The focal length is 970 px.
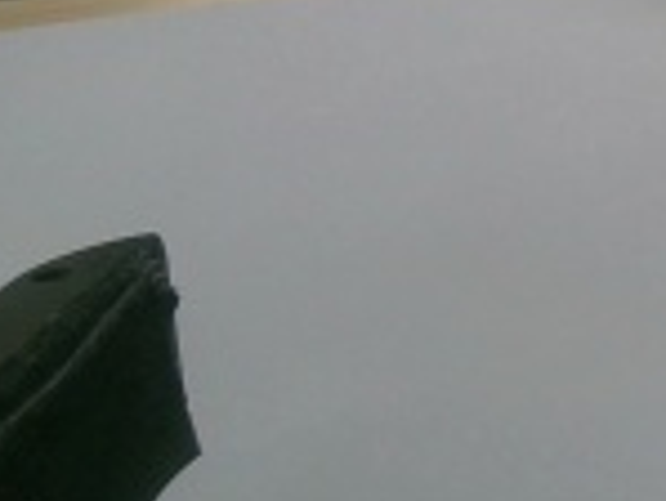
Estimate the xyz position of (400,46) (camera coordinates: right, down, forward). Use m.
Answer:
(0.029, -0.085, 0.406)

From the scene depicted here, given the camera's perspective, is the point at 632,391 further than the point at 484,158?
No

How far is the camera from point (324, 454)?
9.14 inches

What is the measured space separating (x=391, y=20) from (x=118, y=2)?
152mm

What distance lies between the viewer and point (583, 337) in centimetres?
25.5

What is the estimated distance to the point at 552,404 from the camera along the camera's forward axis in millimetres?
237

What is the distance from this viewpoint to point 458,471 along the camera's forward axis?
0.224 metres

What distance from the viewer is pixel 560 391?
24.1cm

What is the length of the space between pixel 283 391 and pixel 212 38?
0.211 metres

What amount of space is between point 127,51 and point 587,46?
0.187 metres

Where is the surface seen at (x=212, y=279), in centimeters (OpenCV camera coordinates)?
(-3.2, 0.8, 28.8)

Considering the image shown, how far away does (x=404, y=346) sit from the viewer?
0.259 m

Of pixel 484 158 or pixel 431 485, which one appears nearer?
pixel 431 485

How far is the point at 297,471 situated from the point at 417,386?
37mm

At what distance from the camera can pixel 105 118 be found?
36.8 centimetres

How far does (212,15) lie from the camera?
436mm

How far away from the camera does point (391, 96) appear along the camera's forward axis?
14.57 inches

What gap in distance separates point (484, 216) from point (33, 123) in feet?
0.544

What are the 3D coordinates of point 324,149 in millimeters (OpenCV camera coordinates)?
(-2, -35, 341)

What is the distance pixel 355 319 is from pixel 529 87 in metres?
0.149
